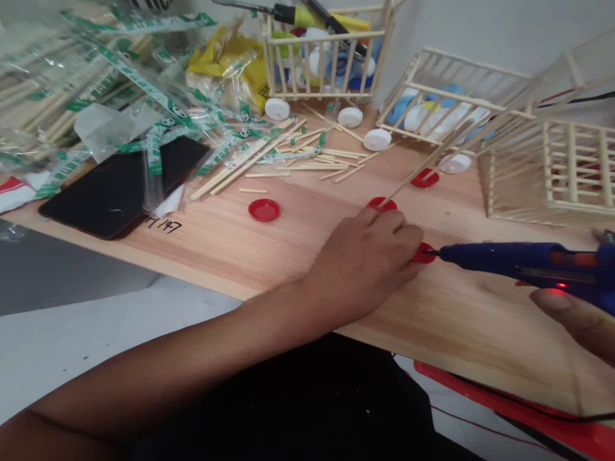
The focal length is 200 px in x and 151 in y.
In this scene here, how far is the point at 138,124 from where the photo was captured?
223mm

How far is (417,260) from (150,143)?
1.018 feet

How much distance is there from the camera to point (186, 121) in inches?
8.59

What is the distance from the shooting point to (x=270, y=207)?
216 mm

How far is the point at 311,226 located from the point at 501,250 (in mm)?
155

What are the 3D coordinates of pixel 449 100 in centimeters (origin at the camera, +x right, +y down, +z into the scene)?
(13.6, -16.5, 19.4)

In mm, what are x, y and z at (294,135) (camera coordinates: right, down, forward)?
(-18, -166, 268)

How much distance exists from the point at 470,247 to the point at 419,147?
0.209 metres

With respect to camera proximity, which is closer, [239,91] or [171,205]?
[171,205]

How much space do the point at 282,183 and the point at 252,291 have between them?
15.8 cm

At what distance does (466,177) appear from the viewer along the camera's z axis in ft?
0.877

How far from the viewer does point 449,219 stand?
24.3cm

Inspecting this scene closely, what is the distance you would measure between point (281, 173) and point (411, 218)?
0.555ft

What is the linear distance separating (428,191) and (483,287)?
0.153 m

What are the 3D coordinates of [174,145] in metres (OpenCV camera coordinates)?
(-0.147, -0.125, 0.224)

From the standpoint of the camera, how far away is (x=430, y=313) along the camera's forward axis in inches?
7.65

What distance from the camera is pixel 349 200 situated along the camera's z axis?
0.788ft

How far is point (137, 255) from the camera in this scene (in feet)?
0.628

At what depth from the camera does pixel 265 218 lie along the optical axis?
218mm
